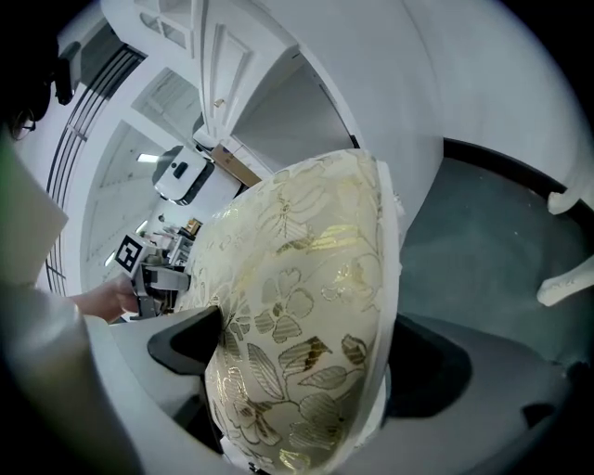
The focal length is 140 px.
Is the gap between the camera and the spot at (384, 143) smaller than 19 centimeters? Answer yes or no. No
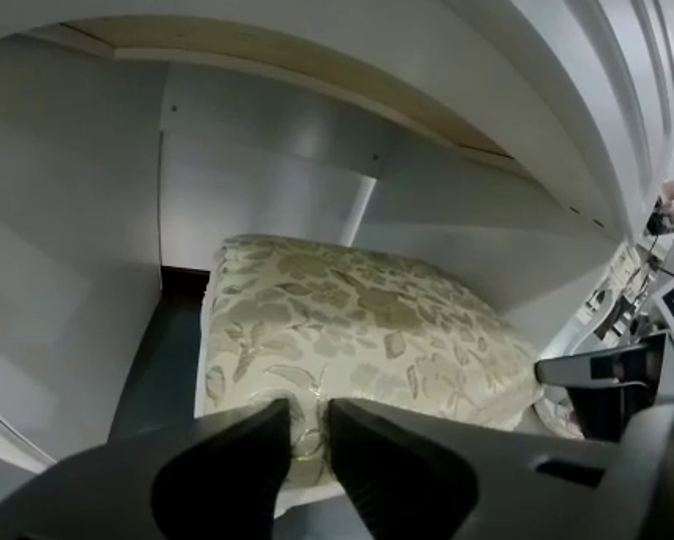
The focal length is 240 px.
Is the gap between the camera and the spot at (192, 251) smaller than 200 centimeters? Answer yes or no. Yes
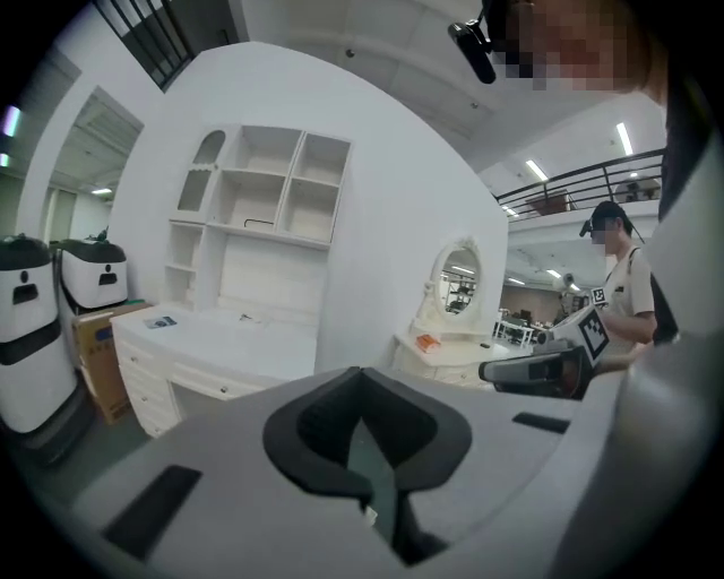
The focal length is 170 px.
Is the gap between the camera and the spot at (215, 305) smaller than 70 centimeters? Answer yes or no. No
